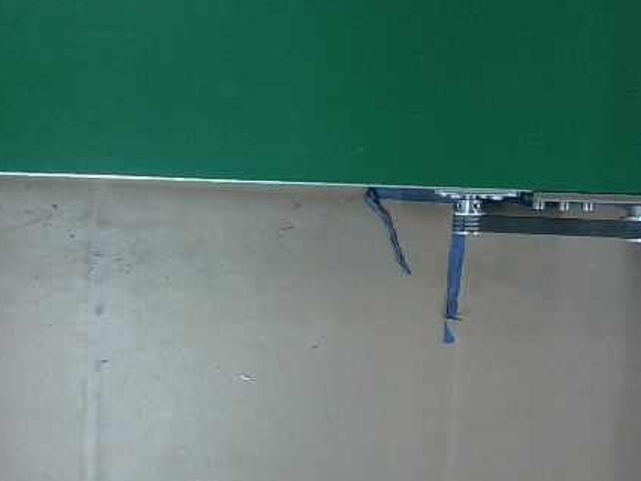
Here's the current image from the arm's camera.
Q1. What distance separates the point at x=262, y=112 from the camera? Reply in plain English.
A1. In this image, the depth of the point at x=262, y=112 is roughly 40.8 cm.

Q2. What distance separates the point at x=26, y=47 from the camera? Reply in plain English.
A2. In this image, the depth of the point at x=26, y=47 is roughly 42.0 cm.

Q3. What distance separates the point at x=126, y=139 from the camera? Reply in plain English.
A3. In this image, the depth of the point at x=126, y=139 is roughly 41.6 cm.

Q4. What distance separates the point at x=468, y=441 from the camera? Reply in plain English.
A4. In this image, the depth of the point at x=468, y=441 is roughly 47.7 cm.

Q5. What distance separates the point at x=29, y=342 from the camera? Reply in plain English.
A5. In this image, the depth of the point at x=29, y=342 is roughly 50.3 cm.

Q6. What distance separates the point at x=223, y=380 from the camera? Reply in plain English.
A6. In this image, the depth of the point at x=223, y=380 is roughly 49.1 cm.

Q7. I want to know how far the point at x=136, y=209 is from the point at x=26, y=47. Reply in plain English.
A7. distance from the point at x=136, y=209 to the point at x=26, y=47 is roughly 12.3 cm

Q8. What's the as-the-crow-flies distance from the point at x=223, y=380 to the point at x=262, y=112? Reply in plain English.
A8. distance from the point at x=223, y=380 to the point at x=262, y=112 is roughly 19.4 cm

